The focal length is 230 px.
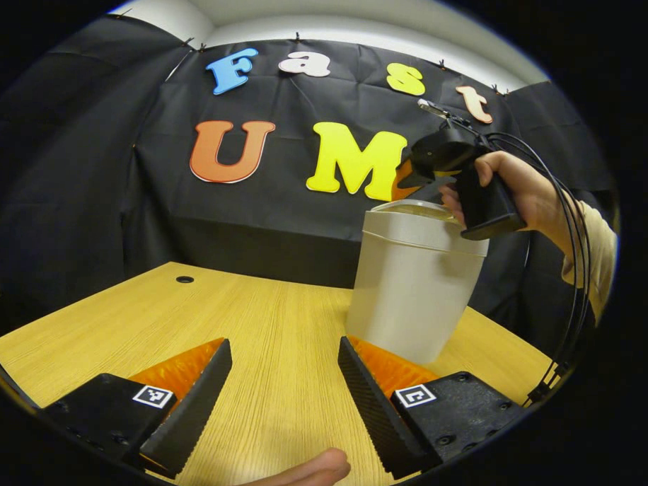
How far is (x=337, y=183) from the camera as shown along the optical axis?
2.293 ft

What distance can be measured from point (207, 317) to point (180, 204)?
1.483 ft

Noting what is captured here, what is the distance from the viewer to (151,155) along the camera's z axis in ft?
1.85

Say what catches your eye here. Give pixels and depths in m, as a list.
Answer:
- wooden counter [264,320]: 0.429 m
- garbage bin [414,282]: 0.290 m

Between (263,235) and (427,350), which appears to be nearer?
(427,350)

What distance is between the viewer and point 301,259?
2.323 feet

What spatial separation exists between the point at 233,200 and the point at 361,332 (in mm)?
557

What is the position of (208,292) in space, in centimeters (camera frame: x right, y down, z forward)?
(-29.3, 14.5, 51.1)

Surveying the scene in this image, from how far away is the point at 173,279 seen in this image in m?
0.53

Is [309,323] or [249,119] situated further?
[249,119]

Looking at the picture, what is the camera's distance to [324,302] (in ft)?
1.95

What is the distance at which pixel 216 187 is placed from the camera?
2.077 feet

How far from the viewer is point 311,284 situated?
734mm

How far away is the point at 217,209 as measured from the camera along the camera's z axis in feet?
2.10

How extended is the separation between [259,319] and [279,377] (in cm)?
18.9

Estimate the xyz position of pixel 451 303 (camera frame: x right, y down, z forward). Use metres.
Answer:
(0.206, 0.103, 0.306)

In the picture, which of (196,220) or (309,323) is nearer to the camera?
(309,323)

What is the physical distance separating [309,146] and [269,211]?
27.9 cm
